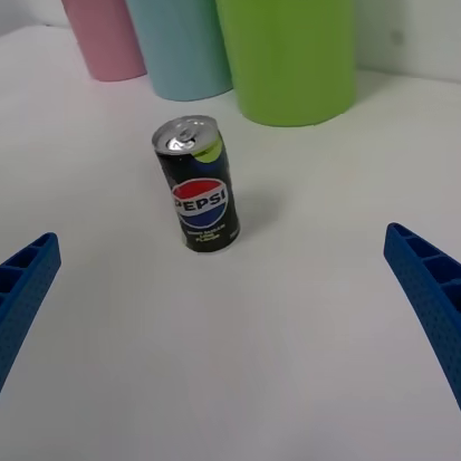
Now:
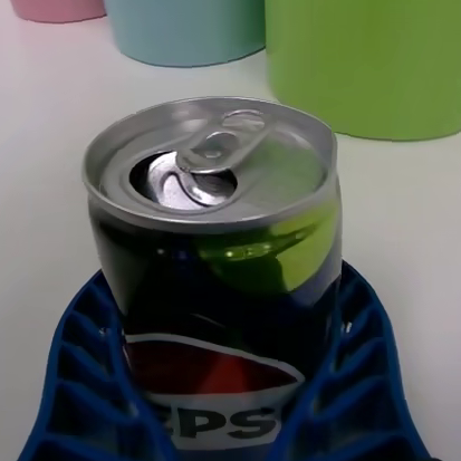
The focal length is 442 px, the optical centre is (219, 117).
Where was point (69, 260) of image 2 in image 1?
[139, 186]
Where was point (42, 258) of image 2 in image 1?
[128, 186]
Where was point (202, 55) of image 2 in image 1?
[202, 93]
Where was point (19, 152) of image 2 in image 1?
[109, 148]
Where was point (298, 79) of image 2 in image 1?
[246, 101]
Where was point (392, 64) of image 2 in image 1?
[283, 89]
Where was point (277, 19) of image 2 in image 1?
[232, 72]
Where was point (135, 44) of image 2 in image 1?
[164, 89]
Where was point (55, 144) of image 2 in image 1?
[126, 143]
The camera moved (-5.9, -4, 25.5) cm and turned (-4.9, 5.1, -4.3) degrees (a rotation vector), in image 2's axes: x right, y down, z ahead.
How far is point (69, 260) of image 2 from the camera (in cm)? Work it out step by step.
Same point in image 1: (139, 186)
Lens distortion: small
Corrected for the turn = (139, 186) rotated by (4.9, -5.1, 4.3) degrees = (95, 141)
Parallax in y = 141 - 260 = -119 px
Pixels from centre = 141 - 117 = 24 px
Depth = (focal length * move down - pixels from centre * move ahead) / parallax = (442 * (-4) - 24 * 25.5) / (-119) = (-1768 - 612) / (-119) = -2380 / (-119) = 20.0 cm
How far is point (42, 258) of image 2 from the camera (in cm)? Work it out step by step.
Same point in image 1: (128, 186)
Lens distortion: small
Corrected for the turn = (128, 186) rotated by (4.9, -5.1, 4.3) degrees = (84, 140)
Parallax in y = 140 - 258 = -118 px
Pixels from centre = 140 - 117 = 23 px
Depth = (focal length * move down - pixels from centre * move ahead) / parallax = (442 * (-4) - 23 * 25.5) / (-118) = (-1768 - 586.5) / (-118) = -2354.5 / (-118) = 20.0 cm
